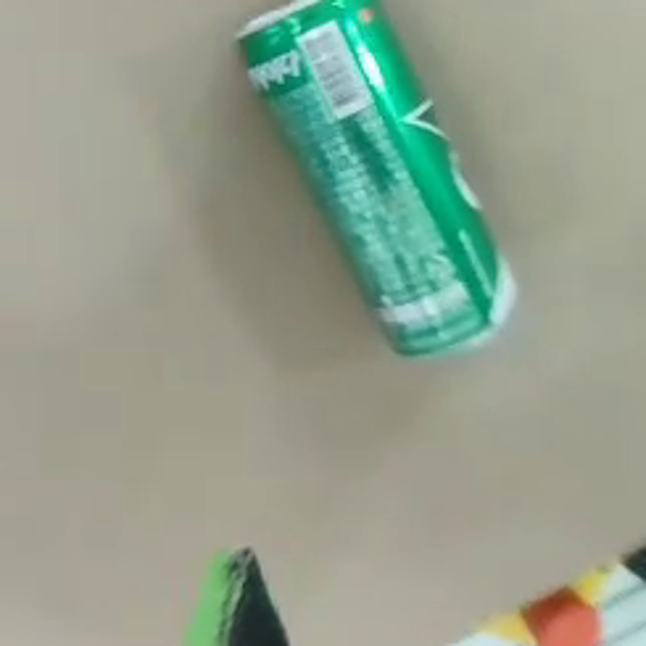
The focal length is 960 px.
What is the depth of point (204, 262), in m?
0.343
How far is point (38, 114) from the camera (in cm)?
31.7
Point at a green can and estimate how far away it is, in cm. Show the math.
Position in the image: (333, 75)
Endpoints: (296, 2), (473, 347)
Size in pixels = sqrt((473 - 296)**2 + (347 - 2)**2) = 388 px
Real size ~ 12.9 cm
Depth = focal length * real size / size in pixels = 960 * 12.9 / 388 = 31.9 cm
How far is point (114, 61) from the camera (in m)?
0.322
